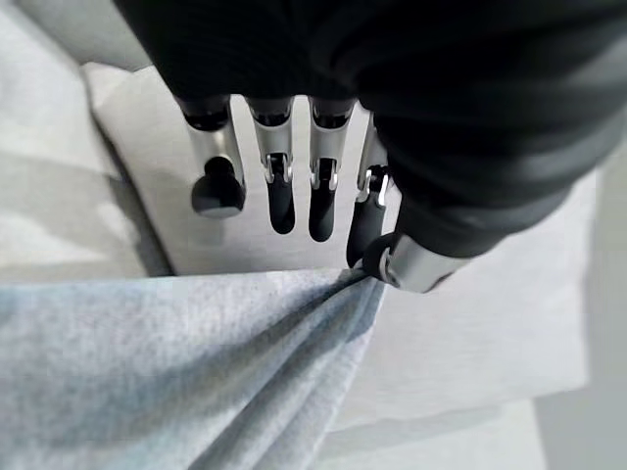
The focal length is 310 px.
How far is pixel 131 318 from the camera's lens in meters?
0.107

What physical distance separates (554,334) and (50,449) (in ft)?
1.122

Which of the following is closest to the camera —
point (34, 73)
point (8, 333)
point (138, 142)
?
point (8, 333)

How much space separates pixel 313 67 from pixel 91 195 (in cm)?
23.2

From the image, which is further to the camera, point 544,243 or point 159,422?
point 544,243

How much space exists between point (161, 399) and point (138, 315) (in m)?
0.031

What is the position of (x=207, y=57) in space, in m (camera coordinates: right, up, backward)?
(-0.026, 0.045, -0.070)

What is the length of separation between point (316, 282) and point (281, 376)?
0.123 ft

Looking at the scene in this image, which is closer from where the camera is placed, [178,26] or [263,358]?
[178,26]

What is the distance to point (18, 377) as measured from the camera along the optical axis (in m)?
0.088

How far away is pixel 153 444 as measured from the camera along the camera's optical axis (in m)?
0.105

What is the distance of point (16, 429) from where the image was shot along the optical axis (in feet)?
0.286

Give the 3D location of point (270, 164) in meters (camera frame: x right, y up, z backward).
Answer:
(-0.027, 0.047, -0.165)

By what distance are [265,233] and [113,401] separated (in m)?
0.157

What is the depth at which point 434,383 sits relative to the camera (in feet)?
0.954

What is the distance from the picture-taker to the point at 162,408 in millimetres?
109

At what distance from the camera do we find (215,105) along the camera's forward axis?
108 mm

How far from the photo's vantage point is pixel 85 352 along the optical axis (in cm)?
9.9

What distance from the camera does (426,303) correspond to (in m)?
0.250

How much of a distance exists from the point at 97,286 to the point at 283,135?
10.3 cm

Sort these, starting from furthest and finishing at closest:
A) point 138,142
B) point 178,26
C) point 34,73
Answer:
point 138,142, point 34,73, point 178,26

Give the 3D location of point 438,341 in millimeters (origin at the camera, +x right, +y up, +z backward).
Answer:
(102, -76, -265)

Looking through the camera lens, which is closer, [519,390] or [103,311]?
[103,311]
